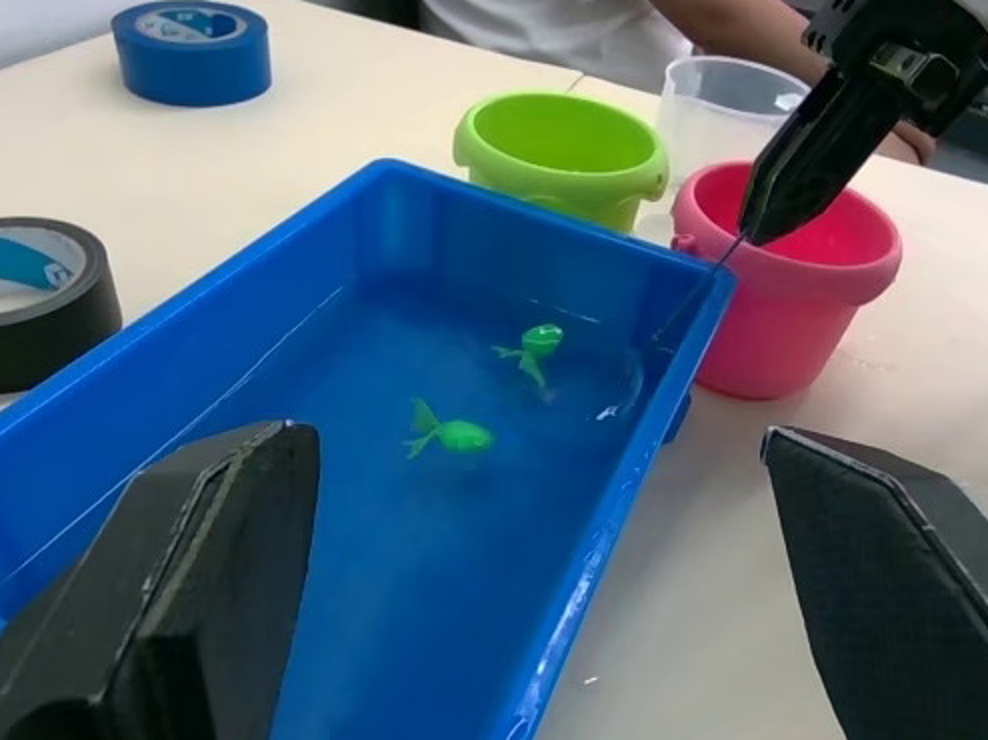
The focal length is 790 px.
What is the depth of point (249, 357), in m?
0.33
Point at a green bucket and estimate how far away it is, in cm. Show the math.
Location: (565, 137)
Edges: (462, 118), (665, 185)
Apparent span = √((665 - 462)² + (185 - 118)²) = 214 px
Real span ≈ 11.5 cm
Depth = focal length · real span / apparent span = 790 · 11.5 / 214 = 42.5 cm
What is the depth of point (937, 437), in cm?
38.9
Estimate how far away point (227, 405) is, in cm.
32.6
